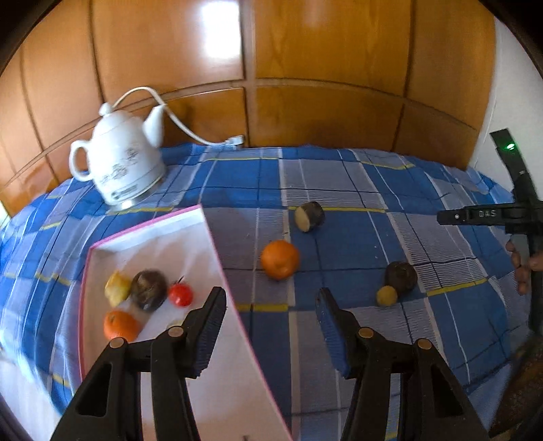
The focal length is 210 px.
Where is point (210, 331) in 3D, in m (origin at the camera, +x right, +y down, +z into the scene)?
(-0.027, 0.044, 0.086)

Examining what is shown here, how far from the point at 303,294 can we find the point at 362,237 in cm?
12.4

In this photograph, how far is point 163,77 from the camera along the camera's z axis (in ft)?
1.057

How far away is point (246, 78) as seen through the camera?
0.356 metres

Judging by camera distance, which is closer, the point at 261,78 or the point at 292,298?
the point at 292,298

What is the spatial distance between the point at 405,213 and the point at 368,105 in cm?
28.9

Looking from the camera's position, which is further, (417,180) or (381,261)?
(417,180)

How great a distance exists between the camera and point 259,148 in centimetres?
45.3

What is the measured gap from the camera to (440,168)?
43.7 cm

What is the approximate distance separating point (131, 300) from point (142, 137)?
10.77 inches

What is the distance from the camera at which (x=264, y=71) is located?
341 millimetres

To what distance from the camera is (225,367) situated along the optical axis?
16.1cm

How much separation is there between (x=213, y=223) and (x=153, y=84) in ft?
1.260

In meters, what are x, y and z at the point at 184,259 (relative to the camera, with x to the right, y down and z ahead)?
(-0.105, 0.028, 0.243)

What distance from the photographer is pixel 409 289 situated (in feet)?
0.642

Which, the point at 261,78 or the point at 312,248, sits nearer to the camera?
the point at 312,248

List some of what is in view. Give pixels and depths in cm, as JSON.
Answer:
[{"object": "dark round fruit", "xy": [401, 275], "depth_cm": 20.5}, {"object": "white electric kettle", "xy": [118, 163], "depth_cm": 27.0}, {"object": "small yellow fruit", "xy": [387, 296], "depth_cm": 19.3}, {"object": "small red fruit", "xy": [181, 295], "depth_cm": 18.9}]

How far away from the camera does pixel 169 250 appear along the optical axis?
0.253 metres
